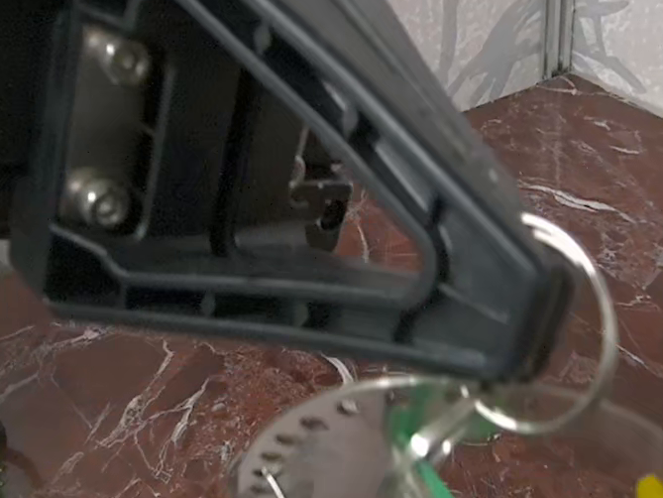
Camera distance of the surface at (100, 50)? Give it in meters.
Around 0.099 m.
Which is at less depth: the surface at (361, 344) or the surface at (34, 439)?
The surface at (361, 344).
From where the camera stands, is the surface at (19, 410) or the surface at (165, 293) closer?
The surface at (165, 293).
